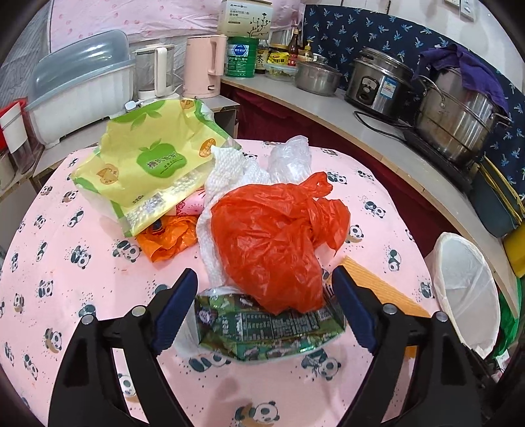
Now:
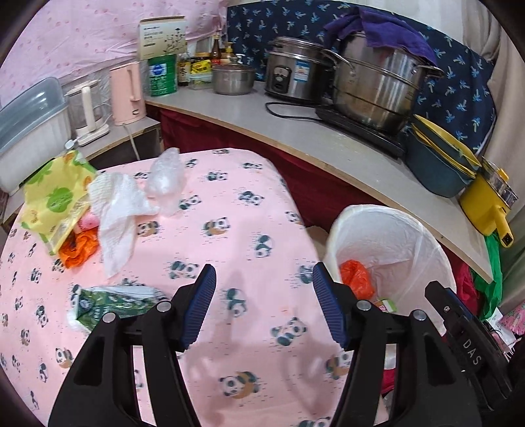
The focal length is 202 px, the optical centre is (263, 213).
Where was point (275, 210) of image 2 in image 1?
[396, 226]
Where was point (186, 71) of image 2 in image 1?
[263, 59]
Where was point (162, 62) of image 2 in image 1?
[245, 43]
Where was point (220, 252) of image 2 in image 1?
[360, 262]
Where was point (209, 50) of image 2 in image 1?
[284, 43]
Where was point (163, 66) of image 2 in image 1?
[246, 47]
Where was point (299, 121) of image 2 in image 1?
[389, 138]
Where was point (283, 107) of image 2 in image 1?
[369, 119]
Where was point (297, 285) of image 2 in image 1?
[420, 299]
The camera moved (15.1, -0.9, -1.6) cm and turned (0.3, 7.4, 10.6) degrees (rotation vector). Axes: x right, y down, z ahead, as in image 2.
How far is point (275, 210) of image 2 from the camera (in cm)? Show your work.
Same point in image 1: (396, 226)
Lens distortion: too large to triangulate
Depth by eye ≈ 29.8 cm
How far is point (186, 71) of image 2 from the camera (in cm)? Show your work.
Same point in image 1: (263, 59)
Lens distortion: too large to triangulate
Depth by eye ≈ 77.5 cm
